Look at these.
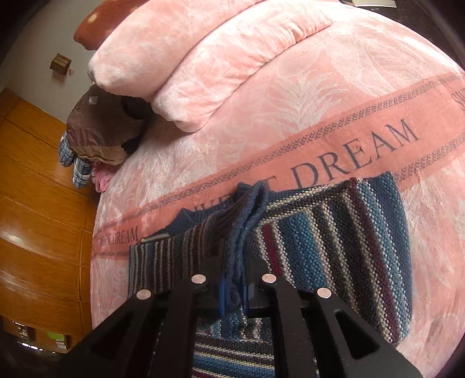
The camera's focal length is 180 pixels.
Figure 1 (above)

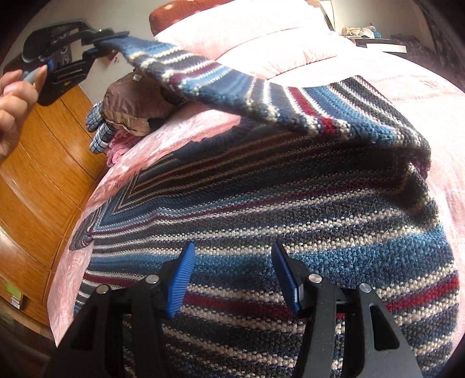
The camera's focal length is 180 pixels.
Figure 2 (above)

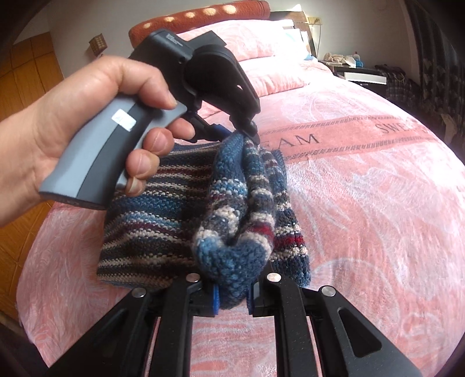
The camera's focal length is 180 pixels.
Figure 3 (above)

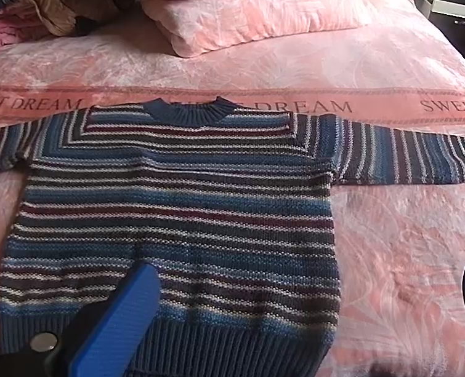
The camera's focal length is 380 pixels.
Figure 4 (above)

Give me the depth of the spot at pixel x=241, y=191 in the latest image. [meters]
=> 0.601 metres
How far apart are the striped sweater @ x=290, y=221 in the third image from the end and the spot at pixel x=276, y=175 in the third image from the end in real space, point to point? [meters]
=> 0.062 metres
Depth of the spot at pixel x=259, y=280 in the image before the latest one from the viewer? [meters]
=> 0.081 metres
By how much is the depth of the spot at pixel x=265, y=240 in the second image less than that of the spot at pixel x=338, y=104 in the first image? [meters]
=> 0.077 metres
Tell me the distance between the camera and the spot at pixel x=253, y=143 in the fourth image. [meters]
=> 0.681 metres
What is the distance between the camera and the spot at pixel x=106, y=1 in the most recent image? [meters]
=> 1.023 metres
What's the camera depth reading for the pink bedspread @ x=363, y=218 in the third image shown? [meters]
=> 0.183 metres
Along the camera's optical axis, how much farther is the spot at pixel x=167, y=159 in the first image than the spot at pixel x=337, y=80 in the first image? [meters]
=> 0.213 metres
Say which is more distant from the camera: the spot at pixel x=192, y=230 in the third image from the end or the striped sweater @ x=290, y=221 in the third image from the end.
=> the spot at pixel x=192, y=230 in the third image from the end
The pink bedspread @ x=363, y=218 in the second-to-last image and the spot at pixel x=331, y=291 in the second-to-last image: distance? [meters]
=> 0.173 metres
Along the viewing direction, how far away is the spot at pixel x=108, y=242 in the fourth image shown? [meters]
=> 0.540 metres
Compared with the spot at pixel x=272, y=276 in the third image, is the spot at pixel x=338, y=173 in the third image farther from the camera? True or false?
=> true
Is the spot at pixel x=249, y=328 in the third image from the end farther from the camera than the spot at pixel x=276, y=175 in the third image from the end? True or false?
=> false
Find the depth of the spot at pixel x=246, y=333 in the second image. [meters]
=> 0.098 metres
